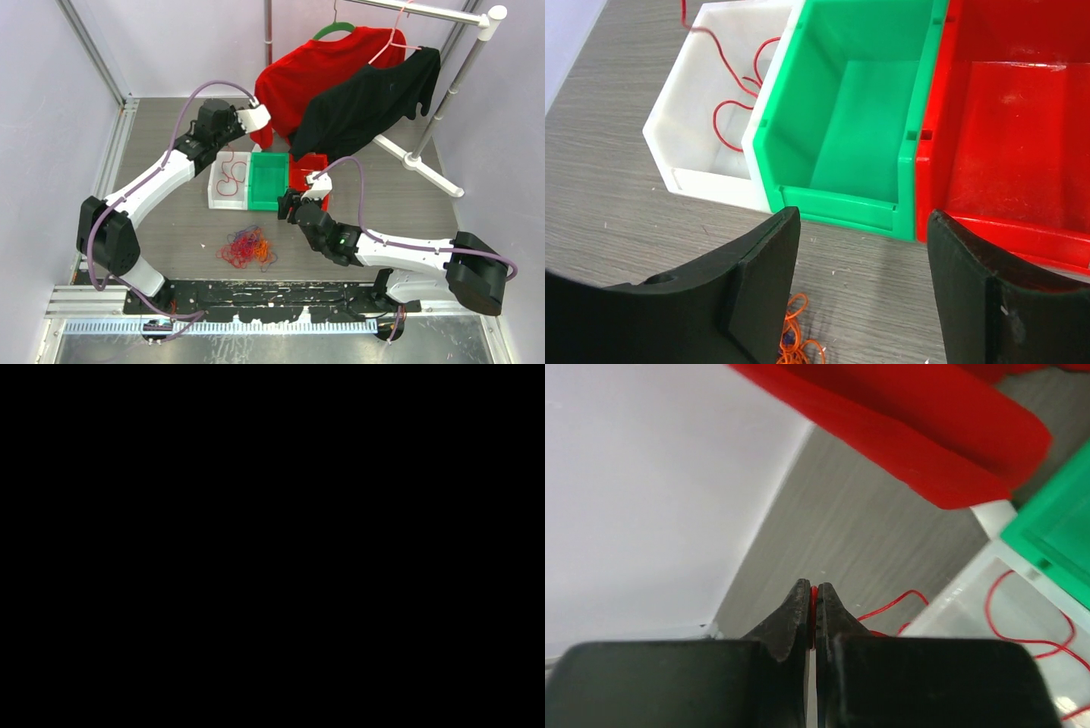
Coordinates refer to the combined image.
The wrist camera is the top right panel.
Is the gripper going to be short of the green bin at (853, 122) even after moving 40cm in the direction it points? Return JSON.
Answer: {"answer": false}
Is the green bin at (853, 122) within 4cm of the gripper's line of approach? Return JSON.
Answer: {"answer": false}
